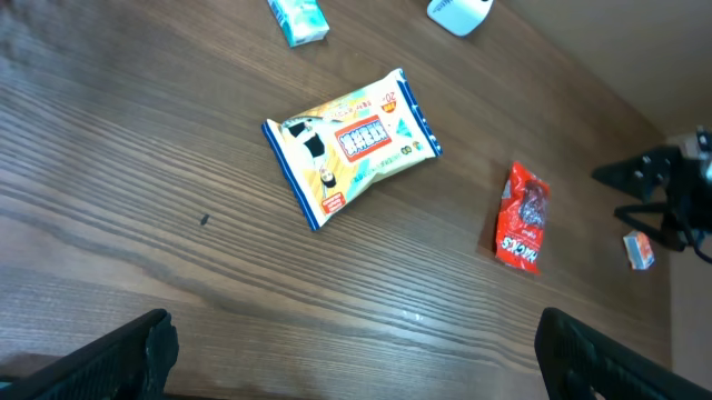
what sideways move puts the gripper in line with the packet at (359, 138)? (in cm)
It comes to 0.3 centimetres to the right.
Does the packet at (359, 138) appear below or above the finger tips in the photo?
In the photo, the packet at (359, 138) is above the finger tips.
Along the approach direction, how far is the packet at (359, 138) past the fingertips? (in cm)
The packet at (359, 138): 36.9 centimetres.
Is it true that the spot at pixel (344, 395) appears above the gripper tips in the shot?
No.
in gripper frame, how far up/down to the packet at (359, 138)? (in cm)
Move the gripper 5.7 centimetres down.
